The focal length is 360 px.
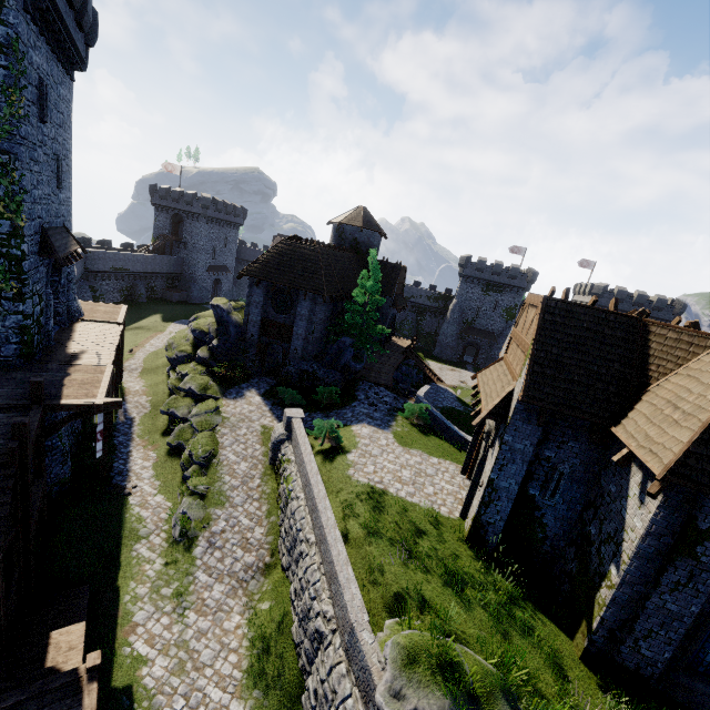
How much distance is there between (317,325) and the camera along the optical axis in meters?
26.7

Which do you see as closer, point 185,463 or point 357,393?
point 185,463

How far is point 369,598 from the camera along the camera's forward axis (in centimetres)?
1062

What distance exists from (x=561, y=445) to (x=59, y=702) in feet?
47.3

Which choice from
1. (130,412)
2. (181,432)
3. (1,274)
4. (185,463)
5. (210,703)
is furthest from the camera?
(130,412)

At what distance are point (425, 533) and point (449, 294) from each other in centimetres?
5701

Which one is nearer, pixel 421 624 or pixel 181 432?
pixel 421 624

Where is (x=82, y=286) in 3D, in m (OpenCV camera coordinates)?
(-34.07, -8.53, 44.41)

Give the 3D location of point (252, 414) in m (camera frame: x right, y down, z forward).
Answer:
(-6.68, 3.86, 23.11)

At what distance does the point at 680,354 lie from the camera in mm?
10367

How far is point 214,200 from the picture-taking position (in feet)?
189

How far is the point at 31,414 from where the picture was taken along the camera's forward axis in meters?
12.1

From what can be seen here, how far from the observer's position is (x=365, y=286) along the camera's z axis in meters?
27.2

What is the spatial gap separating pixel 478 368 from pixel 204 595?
52.6m

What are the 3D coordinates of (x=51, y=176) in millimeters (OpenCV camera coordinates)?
(-14450, -8480, 16906)

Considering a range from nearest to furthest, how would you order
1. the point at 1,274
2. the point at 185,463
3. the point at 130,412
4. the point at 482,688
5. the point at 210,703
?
1. the point at 482,688
2. the point at 210,703
3. the point at 1,274
4. the point at 185,463
5. the point at 130,412

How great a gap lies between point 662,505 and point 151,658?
50.1 feet

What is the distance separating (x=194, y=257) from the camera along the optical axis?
58.8m

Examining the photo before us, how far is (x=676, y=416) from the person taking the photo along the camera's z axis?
28.9ft

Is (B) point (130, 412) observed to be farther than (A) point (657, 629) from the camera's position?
Yes

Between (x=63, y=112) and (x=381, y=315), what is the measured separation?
2684cm

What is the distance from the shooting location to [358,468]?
53.5ft

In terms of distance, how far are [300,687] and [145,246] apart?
59.9 m
